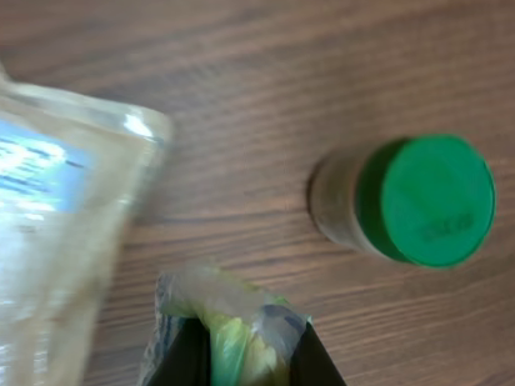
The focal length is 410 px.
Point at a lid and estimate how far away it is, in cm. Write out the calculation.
Pixel: (425, 197)
Edge pixels: (355, 201), (494, 201)
Apparent size = 494 − 355 = 139 px
Physical size ≈ 7.0 cm
Depth = focal length × physical size ÷ apparent size = 410 × 7.0 ÷ 139 = 20.6 cm
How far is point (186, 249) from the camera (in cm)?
24.9
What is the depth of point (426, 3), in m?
0.290
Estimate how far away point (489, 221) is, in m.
0.202
